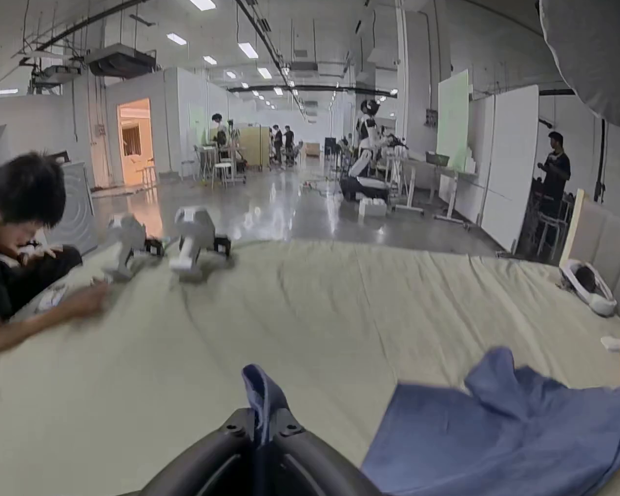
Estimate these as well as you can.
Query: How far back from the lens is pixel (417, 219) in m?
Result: 3.6 m
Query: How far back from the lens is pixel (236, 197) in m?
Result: 4.3 m
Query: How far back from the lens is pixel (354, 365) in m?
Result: 0.4 m
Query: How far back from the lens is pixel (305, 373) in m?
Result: 0.4 m
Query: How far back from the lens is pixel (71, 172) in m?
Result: 1.7 m
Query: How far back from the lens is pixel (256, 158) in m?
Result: 6.4 m
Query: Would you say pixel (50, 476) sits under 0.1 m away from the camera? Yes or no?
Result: no
